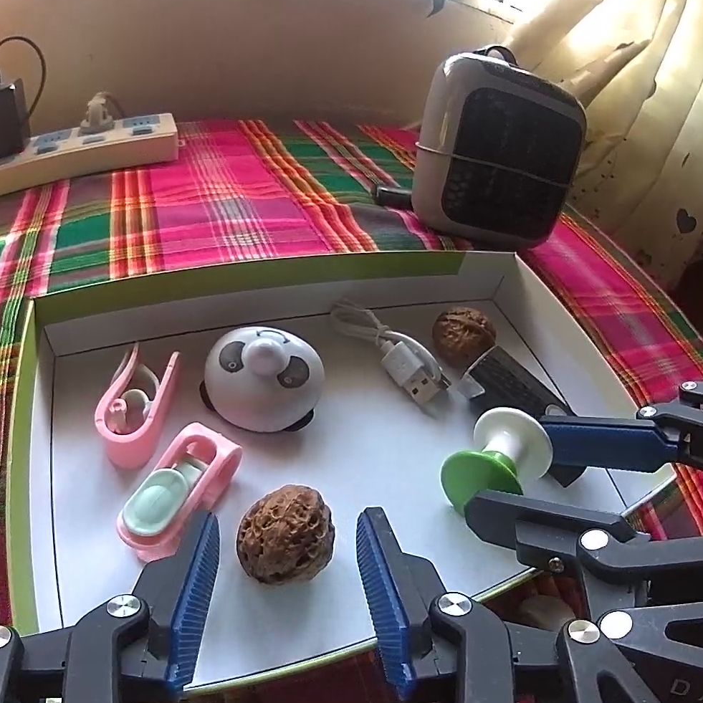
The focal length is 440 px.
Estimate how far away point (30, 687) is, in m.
0.061
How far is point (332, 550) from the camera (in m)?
0.128
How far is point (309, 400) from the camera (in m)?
0.163
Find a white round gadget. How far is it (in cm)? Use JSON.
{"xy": [264, 378], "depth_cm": 15.9}
